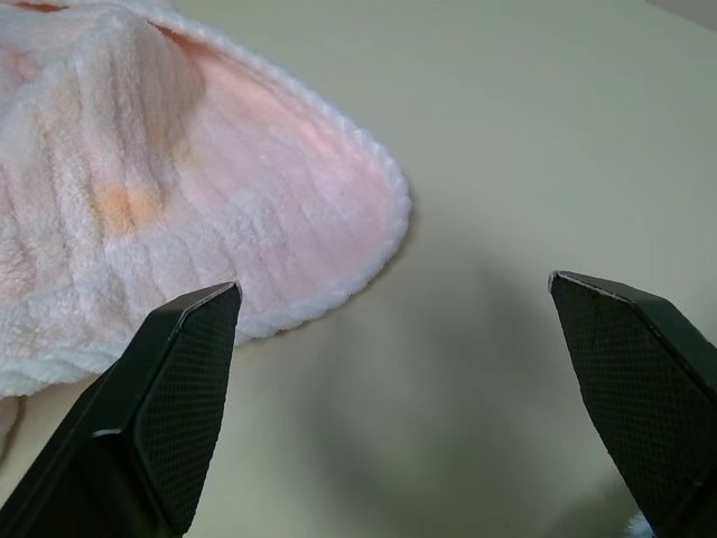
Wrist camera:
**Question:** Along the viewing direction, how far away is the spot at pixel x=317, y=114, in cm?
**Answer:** about 21.1 cm

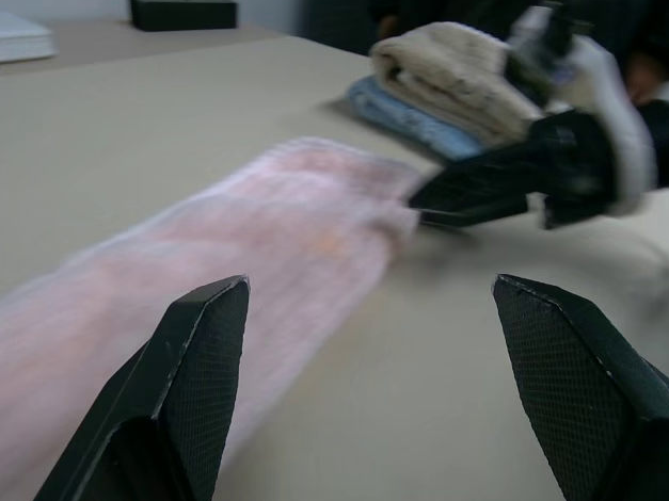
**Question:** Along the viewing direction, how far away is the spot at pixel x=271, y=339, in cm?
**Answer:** about 17.4 cm

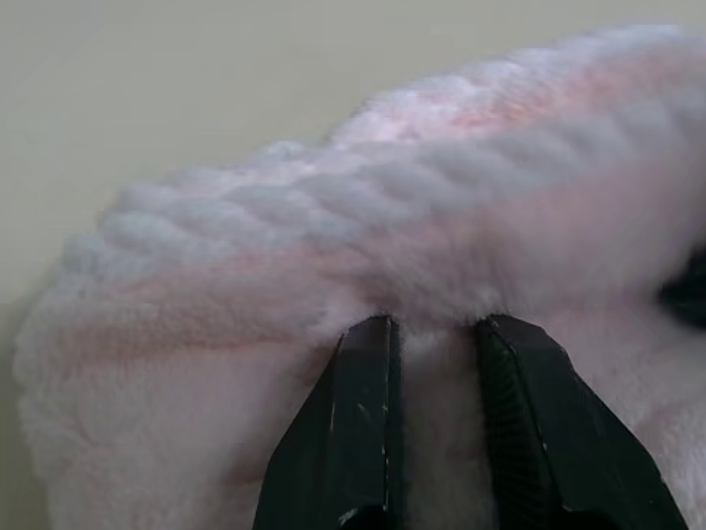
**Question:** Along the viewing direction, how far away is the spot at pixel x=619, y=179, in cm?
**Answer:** about 10.1 cm

